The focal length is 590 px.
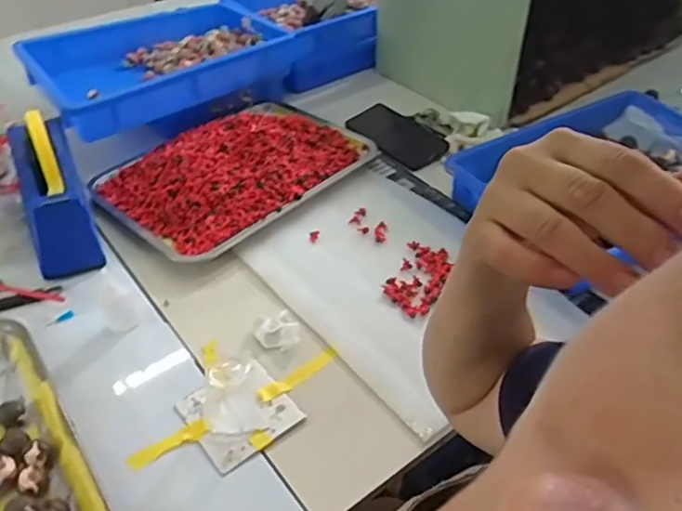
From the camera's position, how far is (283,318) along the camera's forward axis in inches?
24.61

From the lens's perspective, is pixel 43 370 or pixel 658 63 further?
pixel 658 63

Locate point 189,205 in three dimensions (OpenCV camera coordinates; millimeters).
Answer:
(-193, -63, 748)

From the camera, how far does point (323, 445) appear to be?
52.8 centimetres

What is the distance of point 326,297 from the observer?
0.660m

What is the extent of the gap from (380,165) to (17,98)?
0.795 meters

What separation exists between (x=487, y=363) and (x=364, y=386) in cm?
18.5

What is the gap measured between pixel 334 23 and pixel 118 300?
0.608 meters

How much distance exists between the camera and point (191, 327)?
0.640 metres

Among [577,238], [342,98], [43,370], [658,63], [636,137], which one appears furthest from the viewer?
[658,63]

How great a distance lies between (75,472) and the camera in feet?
1.612

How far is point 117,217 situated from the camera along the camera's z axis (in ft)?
2.468

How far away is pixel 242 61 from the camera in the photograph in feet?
2.923

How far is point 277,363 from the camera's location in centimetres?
59.5

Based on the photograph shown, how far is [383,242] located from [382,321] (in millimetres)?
133

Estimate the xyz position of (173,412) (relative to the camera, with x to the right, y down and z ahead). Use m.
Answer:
(-0.157, 0.148, 0.553)

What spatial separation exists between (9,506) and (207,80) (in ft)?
2.011

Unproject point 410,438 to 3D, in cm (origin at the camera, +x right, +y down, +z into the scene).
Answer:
(6.2, 16.5, 52.9)

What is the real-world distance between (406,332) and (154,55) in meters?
0.671

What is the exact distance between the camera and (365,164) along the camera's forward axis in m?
0.861

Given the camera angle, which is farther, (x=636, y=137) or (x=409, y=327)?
(x=636, y=137)

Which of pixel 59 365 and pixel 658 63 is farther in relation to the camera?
pixel 658 63

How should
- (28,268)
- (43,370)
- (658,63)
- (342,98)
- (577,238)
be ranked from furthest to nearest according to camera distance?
1. (658,63)
2. (342,98)
3. (28,268)
4. (43,370)
5. (577,238)
